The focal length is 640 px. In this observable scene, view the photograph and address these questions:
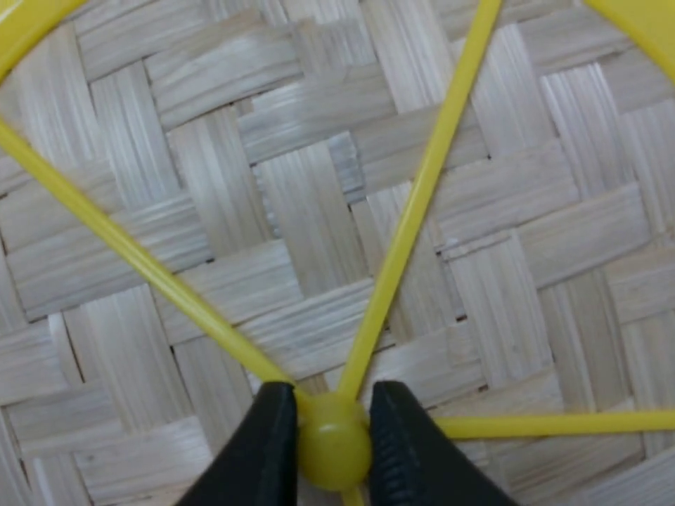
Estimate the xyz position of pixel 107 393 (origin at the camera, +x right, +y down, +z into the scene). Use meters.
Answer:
(-0.043, 0.026, 0.118)

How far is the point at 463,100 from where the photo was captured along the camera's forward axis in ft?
0.399

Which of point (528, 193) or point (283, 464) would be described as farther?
point (528, 193)

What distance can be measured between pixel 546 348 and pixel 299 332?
46mm

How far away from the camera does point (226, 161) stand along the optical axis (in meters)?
0.118

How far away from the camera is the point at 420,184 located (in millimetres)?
119

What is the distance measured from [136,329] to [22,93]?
51 mm

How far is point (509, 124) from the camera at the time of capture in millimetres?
123

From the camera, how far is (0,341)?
0.118m

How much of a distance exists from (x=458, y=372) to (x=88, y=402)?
2.74 inches

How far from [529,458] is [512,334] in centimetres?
2.3

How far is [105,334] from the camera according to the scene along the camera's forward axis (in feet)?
0.388

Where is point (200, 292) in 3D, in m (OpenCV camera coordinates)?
(-0.026, 0.007, 0.119)

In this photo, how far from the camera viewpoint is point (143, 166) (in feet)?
0.389

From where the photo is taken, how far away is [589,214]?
12.2cm

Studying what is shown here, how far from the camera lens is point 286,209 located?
0.389ft

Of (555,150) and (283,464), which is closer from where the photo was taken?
(283,464)

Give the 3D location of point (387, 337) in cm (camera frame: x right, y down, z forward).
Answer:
(0.9, 1.6, 11.9)

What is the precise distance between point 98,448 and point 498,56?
106mm

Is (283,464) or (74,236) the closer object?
(283,464)

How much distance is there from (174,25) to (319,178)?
40 mm
